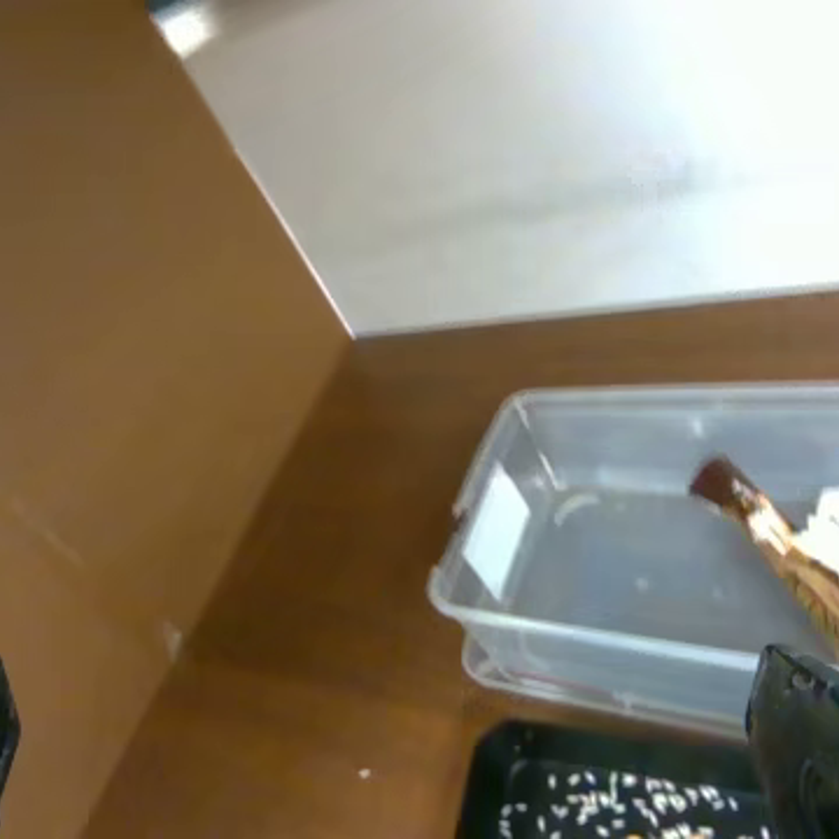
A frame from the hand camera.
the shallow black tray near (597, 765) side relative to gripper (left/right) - right
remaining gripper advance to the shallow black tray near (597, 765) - 9.8 in
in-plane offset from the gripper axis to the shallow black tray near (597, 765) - right 5.0 in, down 12.5 in
